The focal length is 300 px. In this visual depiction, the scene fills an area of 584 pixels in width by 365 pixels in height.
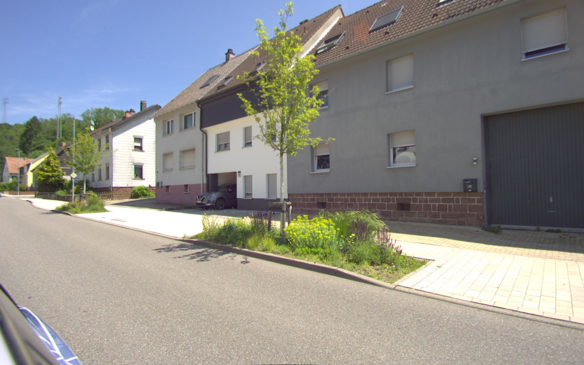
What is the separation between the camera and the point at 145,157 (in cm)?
3408

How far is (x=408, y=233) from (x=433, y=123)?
4.21 metres

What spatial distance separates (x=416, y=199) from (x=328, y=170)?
13.6ft

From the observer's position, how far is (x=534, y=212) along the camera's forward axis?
918 cm

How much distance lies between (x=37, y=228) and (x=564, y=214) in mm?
17242

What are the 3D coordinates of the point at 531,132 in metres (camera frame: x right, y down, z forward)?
(7.41, -1.46, 9.22)

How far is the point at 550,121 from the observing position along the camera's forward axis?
353 inches

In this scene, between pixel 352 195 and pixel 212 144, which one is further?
pixel 212 144

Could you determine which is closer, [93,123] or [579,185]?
[579,185]

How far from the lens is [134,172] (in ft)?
109

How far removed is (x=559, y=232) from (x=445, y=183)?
3.17 metres

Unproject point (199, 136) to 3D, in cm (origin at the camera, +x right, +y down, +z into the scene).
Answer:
(-605, -299, 2074)

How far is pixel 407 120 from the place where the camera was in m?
11.2

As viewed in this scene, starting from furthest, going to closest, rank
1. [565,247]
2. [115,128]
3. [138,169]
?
[138,169] > [115,128] > [565,247]

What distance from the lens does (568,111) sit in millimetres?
8701

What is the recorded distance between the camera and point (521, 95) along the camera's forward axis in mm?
8999

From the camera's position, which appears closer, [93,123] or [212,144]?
[212,144]

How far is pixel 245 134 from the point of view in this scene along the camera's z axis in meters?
17.7

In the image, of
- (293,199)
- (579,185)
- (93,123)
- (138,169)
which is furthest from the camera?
(93,123)

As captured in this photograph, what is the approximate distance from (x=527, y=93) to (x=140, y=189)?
29.6 m

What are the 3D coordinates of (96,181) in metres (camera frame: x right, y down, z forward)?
(-21.93, -0.02, 34.88)

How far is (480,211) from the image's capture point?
9.70m

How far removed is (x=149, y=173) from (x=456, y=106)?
32.3m
